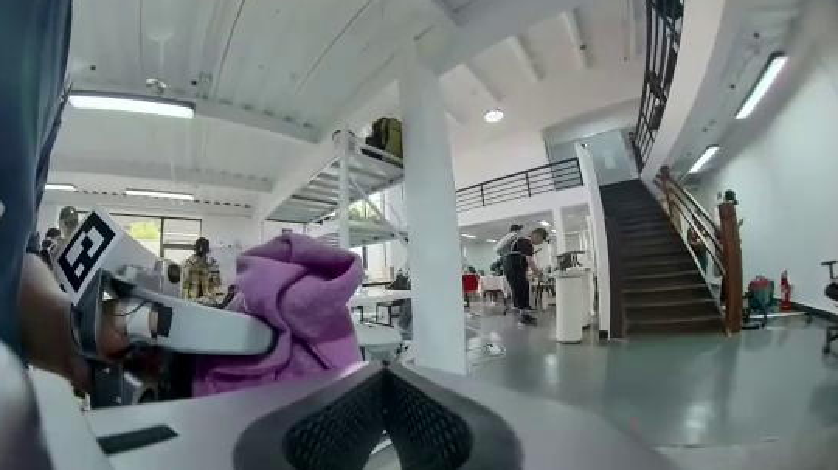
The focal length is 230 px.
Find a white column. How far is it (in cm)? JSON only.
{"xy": [430, 194], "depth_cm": 135.4}
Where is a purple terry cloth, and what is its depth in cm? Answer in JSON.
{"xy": [317, 320], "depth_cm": 15.4}
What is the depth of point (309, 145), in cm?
259.9
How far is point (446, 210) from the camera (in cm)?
138.1
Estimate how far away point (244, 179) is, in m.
3.697
